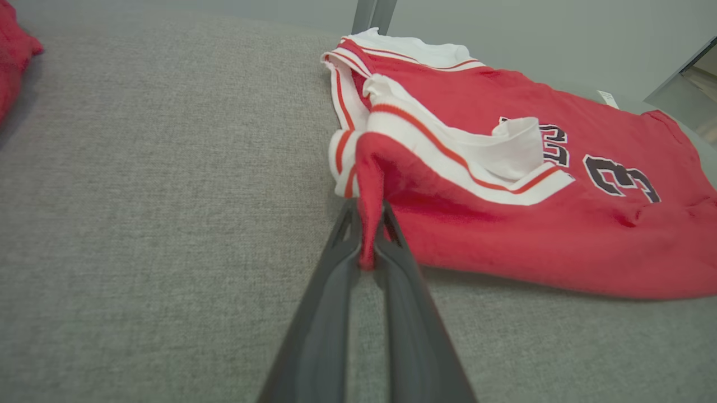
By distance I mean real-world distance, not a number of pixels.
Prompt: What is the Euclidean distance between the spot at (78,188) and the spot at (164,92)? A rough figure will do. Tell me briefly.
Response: Roughly 7 cm.

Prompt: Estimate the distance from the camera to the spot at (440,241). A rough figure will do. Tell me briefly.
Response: Around 13 cm.

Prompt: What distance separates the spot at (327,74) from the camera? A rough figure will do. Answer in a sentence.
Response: I'd say 21 cm.

